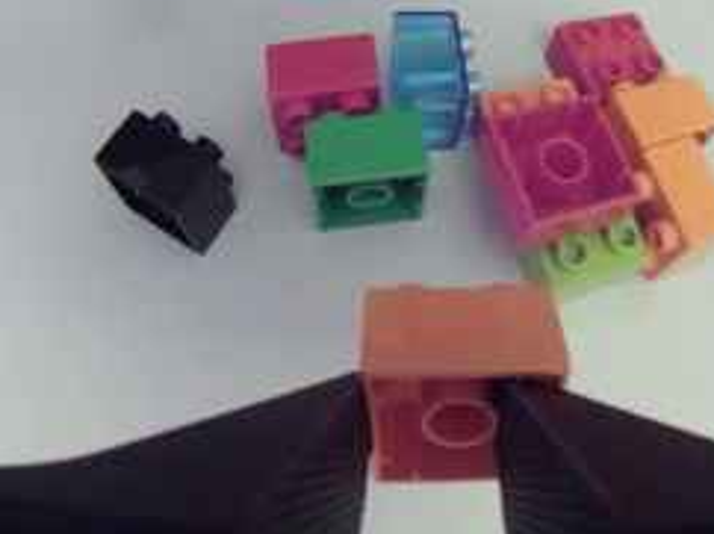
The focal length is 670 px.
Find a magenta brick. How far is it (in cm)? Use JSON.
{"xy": [323, 69], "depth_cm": 18.3}
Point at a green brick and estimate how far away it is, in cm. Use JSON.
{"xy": [367, 154], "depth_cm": 17.3}
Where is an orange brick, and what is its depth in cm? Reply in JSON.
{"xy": [688, 219], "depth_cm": 17.6}
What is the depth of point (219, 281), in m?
0.187
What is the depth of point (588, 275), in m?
0.178
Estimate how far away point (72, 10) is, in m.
0.222
